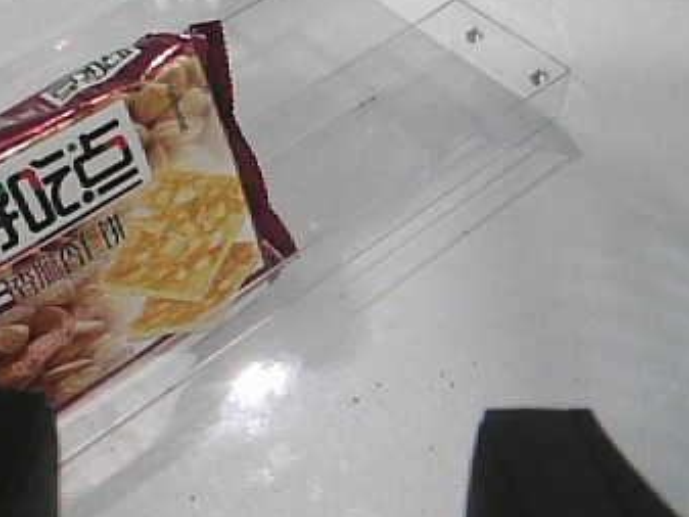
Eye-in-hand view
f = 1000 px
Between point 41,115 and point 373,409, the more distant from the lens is point 373,409.
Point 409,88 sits 54 centimetres from the camera.
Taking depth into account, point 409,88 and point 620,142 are 11 centimetres apart.
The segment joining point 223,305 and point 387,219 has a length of 10 centimetres.
